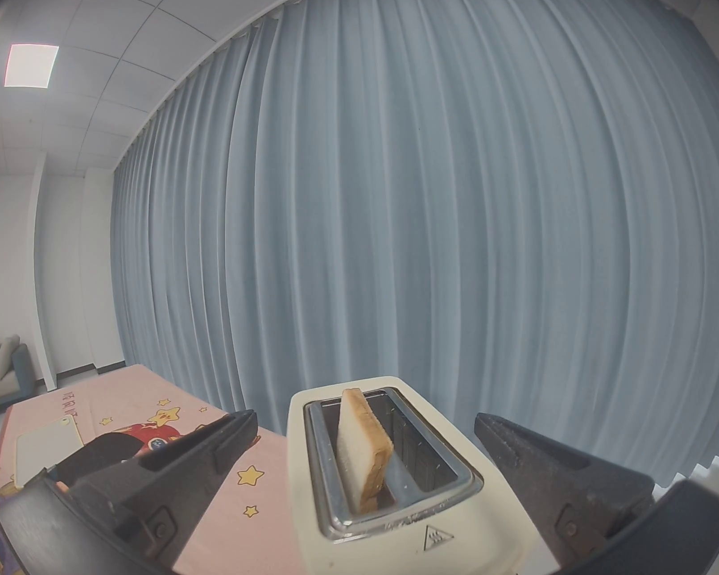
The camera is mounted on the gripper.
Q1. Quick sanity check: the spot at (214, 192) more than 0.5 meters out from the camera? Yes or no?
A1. yes

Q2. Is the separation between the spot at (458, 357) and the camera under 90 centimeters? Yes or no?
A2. yes

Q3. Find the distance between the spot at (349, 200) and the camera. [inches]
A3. 31.7 inches

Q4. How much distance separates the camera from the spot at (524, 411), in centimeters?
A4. 64.3 centimeters

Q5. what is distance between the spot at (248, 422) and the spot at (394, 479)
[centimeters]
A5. 9.6 centimeters

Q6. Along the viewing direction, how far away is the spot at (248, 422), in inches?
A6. 3.2 inches

